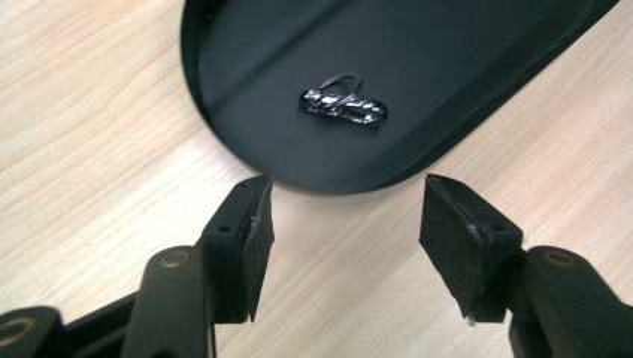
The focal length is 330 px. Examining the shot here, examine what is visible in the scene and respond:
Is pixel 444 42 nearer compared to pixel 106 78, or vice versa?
pixel 106 78

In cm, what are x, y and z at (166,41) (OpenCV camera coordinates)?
(-8.5, -7.9, 18.3)

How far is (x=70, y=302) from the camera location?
162 millimetres

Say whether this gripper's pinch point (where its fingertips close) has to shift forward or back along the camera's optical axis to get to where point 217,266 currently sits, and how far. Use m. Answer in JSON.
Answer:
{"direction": "back", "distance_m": 0.042}

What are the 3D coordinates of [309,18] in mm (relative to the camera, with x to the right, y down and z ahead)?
(-4, -97, 194)

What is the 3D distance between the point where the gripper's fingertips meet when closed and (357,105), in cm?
7.7

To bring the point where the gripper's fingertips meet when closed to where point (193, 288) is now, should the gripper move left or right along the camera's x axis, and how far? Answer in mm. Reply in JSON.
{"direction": "left", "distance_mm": 33}

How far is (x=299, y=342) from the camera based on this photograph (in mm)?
172

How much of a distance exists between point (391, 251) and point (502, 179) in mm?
83

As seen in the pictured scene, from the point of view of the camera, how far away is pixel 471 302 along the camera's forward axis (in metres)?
0.07

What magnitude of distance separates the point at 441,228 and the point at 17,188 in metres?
0.20

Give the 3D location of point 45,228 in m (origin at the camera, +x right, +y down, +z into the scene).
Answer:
(-0.139, 0.026, 0.165)

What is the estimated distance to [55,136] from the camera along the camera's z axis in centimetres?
17.1

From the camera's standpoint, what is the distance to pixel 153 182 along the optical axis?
0.568 ft

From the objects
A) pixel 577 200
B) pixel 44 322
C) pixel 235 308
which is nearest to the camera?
pixel 44 322

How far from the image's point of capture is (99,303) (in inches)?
6.43

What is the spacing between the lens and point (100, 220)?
168 millimetres

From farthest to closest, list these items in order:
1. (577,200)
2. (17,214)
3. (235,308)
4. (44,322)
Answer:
(577,200)
(17,214)
(235,308)
(44,322)

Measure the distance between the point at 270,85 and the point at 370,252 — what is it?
0.365ft

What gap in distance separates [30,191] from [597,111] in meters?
0.34

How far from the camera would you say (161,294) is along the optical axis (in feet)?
0.19

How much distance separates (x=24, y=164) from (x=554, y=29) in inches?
12.79

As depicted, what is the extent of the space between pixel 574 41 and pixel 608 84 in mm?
37

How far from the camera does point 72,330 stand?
6.0cm

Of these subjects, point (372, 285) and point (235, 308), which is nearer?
point (235, 308)

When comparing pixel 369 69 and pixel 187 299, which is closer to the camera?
pixel 187 299

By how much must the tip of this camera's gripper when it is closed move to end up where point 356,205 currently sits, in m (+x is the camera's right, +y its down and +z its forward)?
(0.013, 0.007, 0.070)
